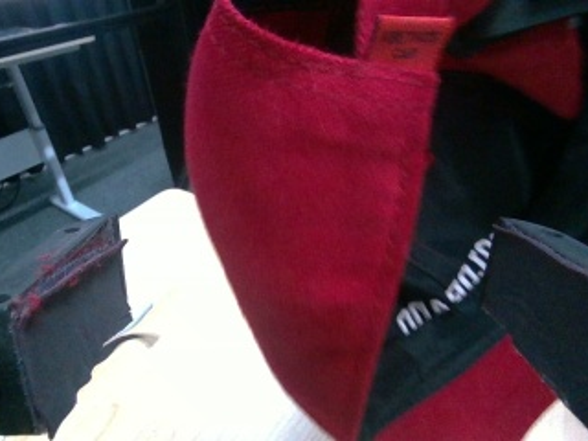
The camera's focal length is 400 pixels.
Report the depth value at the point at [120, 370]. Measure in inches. 15.0 inches
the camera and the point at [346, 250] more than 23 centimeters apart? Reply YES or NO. NO
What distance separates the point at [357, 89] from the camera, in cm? 7.9 centimeters
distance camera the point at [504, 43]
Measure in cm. 13.6 centimeters
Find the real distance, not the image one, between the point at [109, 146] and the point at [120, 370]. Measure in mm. 2241 millimeters
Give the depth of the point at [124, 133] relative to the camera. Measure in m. 2.443 meters
